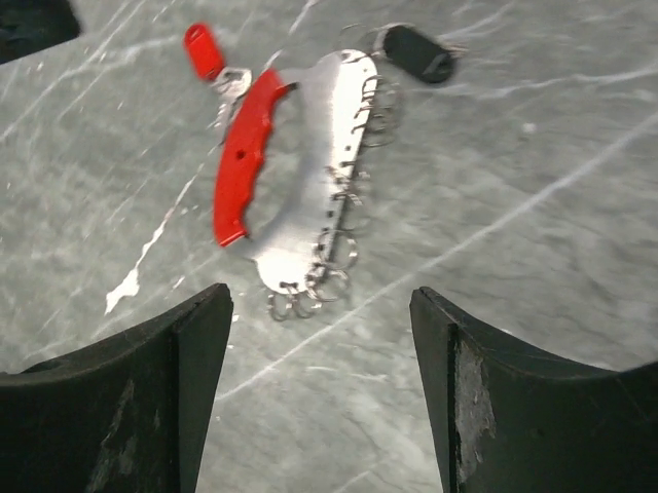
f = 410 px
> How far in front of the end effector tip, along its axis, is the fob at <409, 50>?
15.5 centimetres.
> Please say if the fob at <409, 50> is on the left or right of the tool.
Right.
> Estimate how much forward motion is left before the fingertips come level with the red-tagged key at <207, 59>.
19.1 centimetres.
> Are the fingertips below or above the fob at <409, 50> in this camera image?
Below.
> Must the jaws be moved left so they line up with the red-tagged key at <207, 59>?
Yes.
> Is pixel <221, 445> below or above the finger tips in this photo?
Below.
